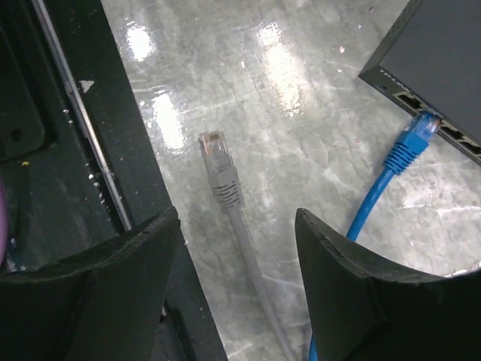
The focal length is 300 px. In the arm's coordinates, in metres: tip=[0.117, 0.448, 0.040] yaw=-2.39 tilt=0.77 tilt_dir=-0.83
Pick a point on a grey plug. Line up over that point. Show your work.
Grey plug: at (218, 162)
Going straight down, the gripper lands at: (236, 205)
Error right in the picture ~ -0.010 m
Error up in the picture ~ 0.026 m
Picture right, in the arm's axes = (cos(yaw), sin(yaw)) = (cos(-2.39), sin(-2.39)) = (-0.731, -0.683)
Picture up, in the arm's axes = (-sin(yaw), cos(yaw)) = (0.683, -0.731)
Move = error right * picture right + error up * picture up = -0.010 * (-0.731, -0.683) + 0.026 * (0.683, -0.731) = (0.025, -0.012) m
Goal = tip + move = (0.117, 0.448) + (0.025, -0.012) = (0.142, 0.436) m
Length of the move = sqrt(0.025**2 + (-0.012)**2) = 0.028 m
Already lined up (within 0.02 m)? 0.028 >= 0.02, so no
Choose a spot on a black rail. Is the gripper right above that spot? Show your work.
Black rail: at (90, 135)
Going straight down, the gripper lands at: (236, 205)
Error right in the picture ~ -0.084 m
Error up in the picture ~ 0.040 m
Picture right, in the arm's axes = (cos(yaw), sin(yaw)) = (cos(-2.39), sin(-2.39)) = (-0.731, -0.683)
Picture up, in the arm's axes = (-sin(yaw), cos(yaw)) = (0.683, -0.731)
Move = error right * picture right + error up * picture up = -0.084 * (-0.731, -0.683) + 0.040 * (0.683, -0.731) = (0.089, 0.028) m
Goal = tip + move = (0.117, 0.448) + (0.089, 0.028) = (0.206, 0.476) m
Length of the move = sqrt(0.089**2 + 0.028**2) = 0.093 m
Lined up (within 0.02 m)? 0.093 >= 0.02, so no
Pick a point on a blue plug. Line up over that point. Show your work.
Blue plug: at (413, 139)
Going straight down, the gripper lands at: (236, 205)
Error right in the picture ~ 0.094 m
Error up in the picture ~ 0.039 m
Picture right, in the arm's axes = (cos(yaw), sin(yaw)) = (cos(-2.39), sin(-2.39)) = (-0.731, -0.683)
Picture up, in the arm's axes = (-sin(yaw), cos(yaw)) = (0.683, -0.731)
Move = error right * picture right + error up * picture up = 0.094 * (-0.731, -0.683) + 0.039 * (0.683, -0.731) = (-0.042, -0.093) m
Goal = tip + move = (0.117, 0.448) + (-0.042, -0.093) = (0.075, 0.355) m
Length of the move = sqrt((-0.042)**2 + (-0.093)**2) = 0.102 m
Already lined up (within 0.02 m)? 0.102 >= 0.02, so no
